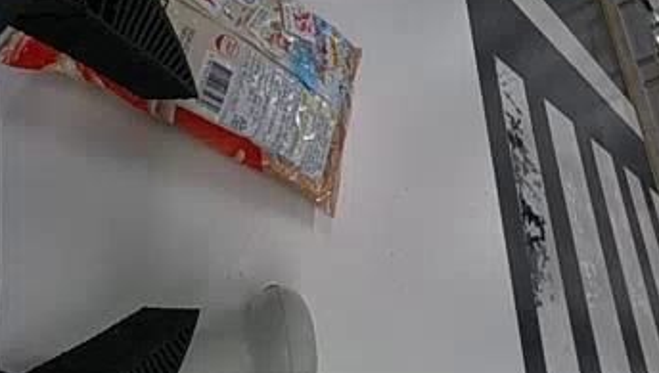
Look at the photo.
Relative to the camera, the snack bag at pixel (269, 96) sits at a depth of 0.3 meters.
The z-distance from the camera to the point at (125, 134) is 0.3 meters.
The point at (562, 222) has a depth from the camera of 2.7 meters.
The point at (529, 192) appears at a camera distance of 2.5 meters.
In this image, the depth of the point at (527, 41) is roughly 3.3 meters.
